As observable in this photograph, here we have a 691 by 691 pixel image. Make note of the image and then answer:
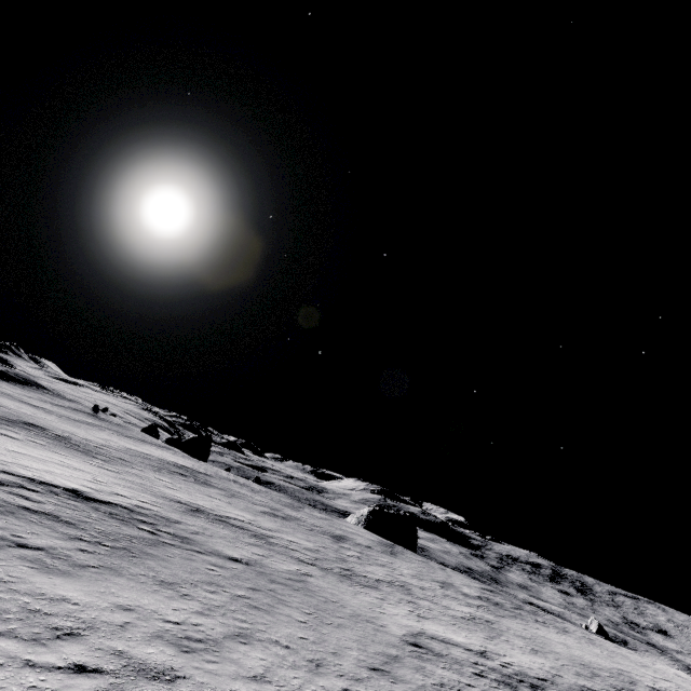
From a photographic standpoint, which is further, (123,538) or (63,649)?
(123,538)

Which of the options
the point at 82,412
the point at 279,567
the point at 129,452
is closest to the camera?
the point at 279,567

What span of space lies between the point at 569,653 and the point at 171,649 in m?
28.2

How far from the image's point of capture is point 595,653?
1016 inches

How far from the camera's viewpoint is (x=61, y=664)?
5.40 metres

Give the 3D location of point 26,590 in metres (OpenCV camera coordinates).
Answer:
(-6.50, 4.99, 7.04)

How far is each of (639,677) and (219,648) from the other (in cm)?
3130

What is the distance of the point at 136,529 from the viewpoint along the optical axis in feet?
46.3

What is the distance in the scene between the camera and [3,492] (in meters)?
12.2

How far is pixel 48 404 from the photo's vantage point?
189 ft

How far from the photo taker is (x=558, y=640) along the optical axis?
1017 inches

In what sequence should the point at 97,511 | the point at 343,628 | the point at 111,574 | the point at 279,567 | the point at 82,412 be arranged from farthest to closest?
the point at 82,412 → the point at 279,567 → the point at 97,511 → the point at 343,628 → the point at 111,574

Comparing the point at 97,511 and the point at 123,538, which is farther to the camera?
the point at 97,511

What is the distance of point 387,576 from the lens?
26625 mm

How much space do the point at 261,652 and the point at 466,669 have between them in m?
9.38

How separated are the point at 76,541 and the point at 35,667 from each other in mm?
6575

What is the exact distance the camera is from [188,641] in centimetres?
751

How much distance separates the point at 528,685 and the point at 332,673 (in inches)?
432

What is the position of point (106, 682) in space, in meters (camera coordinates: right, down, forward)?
(-3.73, 5.26, 5.38)

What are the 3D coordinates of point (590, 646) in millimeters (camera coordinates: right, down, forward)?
(19907, 24478, 28125)

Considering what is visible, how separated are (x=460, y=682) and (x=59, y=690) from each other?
39.4ft

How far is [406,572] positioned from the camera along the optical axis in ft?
105

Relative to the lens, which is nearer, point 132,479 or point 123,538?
point 123,538
